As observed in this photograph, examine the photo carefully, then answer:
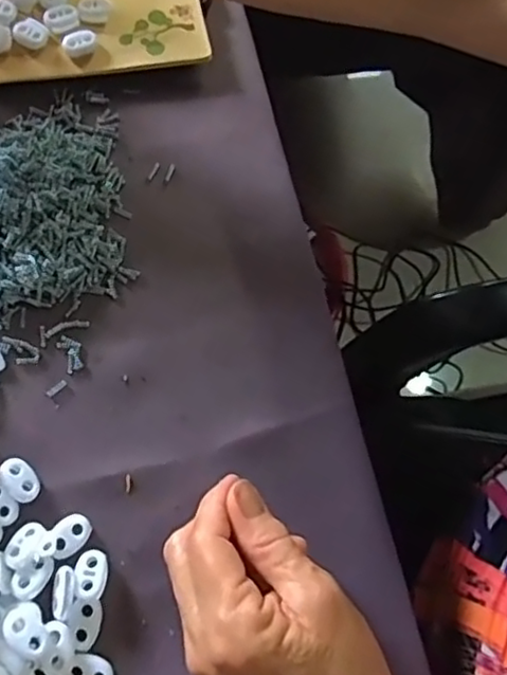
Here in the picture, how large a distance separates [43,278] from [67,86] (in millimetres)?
132

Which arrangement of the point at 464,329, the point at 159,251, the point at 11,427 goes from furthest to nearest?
the point at 464,329 → the point at 159,251 → the point at 11,427

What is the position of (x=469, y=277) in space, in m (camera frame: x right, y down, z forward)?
(0.307, -0.094, 1.009)

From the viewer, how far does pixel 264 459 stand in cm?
34.9

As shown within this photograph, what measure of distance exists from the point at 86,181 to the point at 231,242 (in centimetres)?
9.2

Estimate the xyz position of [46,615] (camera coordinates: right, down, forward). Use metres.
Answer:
(-0.096, 0.124, 0.305)

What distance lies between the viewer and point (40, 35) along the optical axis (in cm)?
37.5

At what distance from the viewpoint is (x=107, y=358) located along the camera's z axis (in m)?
0.346

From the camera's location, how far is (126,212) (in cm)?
36.9

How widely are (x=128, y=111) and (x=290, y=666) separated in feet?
0.989

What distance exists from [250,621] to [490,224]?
84.4 cm

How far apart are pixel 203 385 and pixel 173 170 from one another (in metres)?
0.131

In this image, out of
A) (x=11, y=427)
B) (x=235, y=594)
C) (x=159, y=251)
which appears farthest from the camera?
(x=159, y=251)

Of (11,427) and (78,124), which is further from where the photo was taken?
(78,124)

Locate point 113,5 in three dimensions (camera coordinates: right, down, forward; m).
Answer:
(-0.089, -0.212, 0.388)

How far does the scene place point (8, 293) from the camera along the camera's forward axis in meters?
0.339

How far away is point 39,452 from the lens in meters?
0.329

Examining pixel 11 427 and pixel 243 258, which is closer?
pixel 11 427

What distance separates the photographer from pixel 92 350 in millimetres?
346

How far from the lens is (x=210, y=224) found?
376 millimetres

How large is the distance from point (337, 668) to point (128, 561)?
105mm

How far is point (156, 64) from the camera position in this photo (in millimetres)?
389
